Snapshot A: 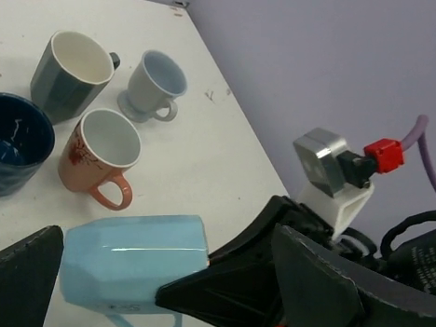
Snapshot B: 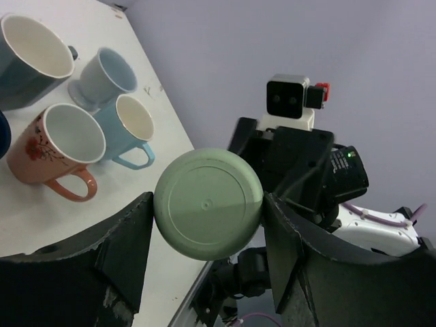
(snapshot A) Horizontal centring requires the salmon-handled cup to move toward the right.
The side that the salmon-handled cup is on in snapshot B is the left.
